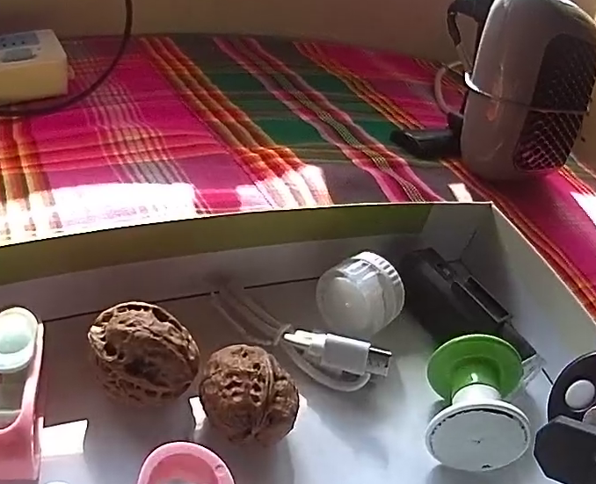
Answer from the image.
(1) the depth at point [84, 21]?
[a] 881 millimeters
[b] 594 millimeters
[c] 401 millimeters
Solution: [c]
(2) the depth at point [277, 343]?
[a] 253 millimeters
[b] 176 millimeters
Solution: [b]
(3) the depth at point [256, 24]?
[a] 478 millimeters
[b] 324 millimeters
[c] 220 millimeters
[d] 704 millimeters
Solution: [a]
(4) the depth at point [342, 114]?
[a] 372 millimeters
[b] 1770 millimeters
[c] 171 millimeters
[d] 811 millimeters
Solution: [a]
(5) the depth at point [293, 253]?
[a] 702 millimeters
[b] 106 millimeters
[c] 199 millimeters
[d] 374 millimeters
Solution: [c]
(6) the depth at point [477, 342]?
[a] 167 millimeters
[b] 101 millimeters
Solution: [a]
